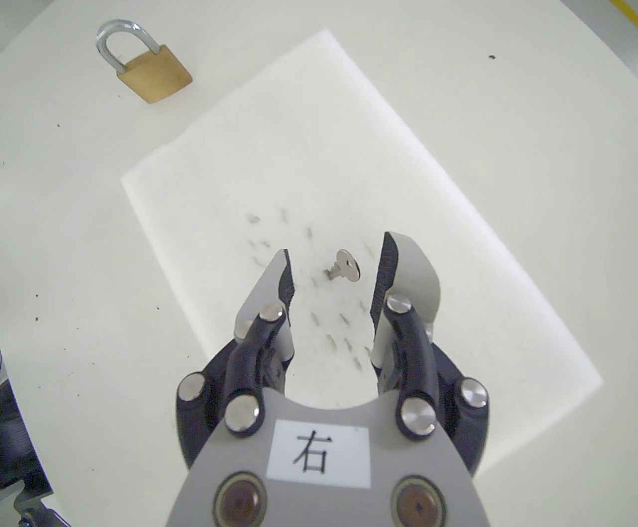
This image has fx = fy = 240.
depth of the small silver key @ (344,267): 14.7 centimetres
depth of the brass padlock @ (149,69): 17.0 centimetres
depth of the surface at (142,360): 16.4 centimetres
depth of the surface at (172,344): 16.1 centimetres
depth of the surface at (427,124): 15.1 centimetres
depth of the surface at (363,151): 15.5 centimetres
